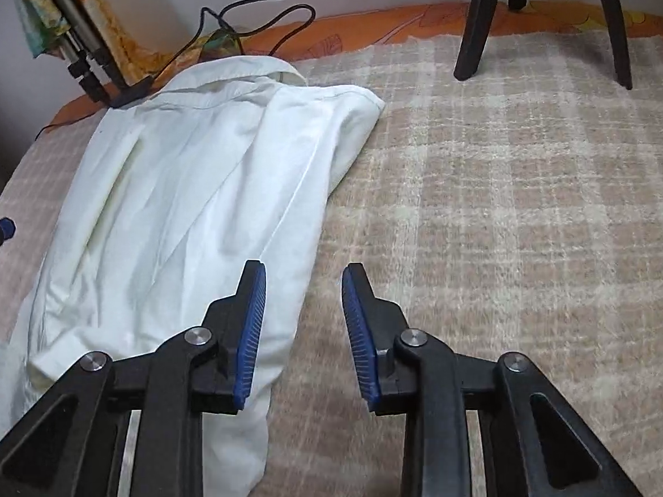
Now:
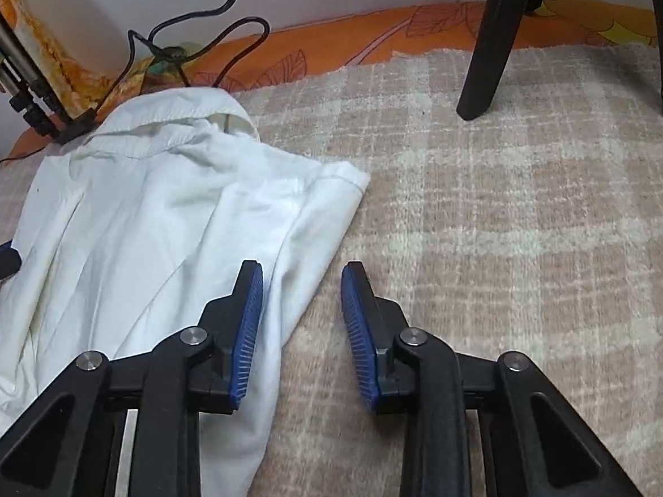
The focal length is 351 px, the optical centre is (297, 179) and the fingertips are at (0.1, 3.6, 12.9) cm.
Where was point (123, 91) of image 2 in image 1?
[180, 63]
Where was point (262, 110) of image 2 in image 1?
[309, 74]
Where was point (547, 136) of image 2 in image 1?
[517, 90]
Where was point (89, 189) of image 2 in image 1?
[156, 132]
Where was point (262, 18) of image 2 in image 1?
[310, 6]
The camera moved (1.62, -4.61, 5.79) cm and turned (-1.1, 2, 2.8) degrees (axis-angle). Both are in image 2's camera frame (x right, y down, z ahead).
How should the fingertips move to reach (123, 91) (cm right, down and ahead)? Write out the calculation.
Same point in image 1: (180, 63)
Lens distortion: too large to triangulate
Depth by eye ≈ 29.9 cm
Right of the camera ≈ -16.6 cm
Down from the camera ≈ -8.5 cm
Offset = (right, down, depth) − fingertips = (-16.6, -8.5, 29.9) − (0.1, 3.6, 12.9) = (-16.7, -12.1, 17.0) cm
Between the fingers? no
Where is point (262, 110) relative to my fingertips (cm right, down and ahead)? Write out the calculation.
Same point in image 1: (309, 74)
Lens distortion: too large to triangulate
Depth by eye ≈ 20.5 cm
Right of the camera = (x − centre x) × depth ÷ focal length = (262 − 297) × 20.5 ÷ 351 = -2.0 cm
Down from the camera = (y − centre y) × depth ÷ focal length = (110 − 179) × 20.5 ÷ 351 = -4.0 cm
Offset = (right, down, depth) − fingertips = (-2.0, -4.0, 20.5) − (0.1, 3.6, 12.9) = (-2.1, -7.6, 7.6) cm
Between the fingers? no
